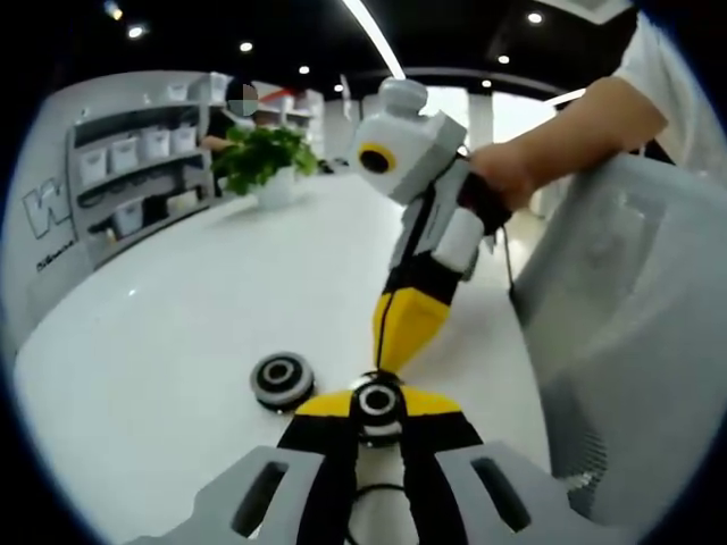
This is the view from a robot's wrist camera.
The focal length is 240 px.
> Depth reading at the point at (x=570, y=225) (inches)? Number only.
6.8
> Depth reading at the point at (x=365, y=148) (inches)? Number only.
5.8
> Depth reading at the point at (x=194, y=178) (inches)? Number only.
81.6
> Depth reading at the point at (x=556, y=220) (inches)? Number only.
7.5
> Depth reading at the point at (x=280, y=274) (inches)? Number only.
11.7
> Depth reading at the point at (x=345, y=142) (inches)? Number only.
180.2
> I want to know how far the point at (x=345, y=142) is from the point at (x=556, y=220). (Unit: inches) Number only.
208.2
